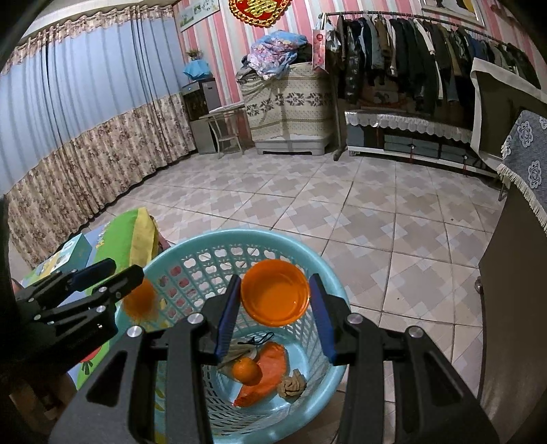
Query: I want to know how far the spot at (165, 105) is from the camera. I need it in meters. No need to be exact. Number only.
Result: 2.2
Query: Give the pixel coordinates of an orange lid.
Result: (275, 297)
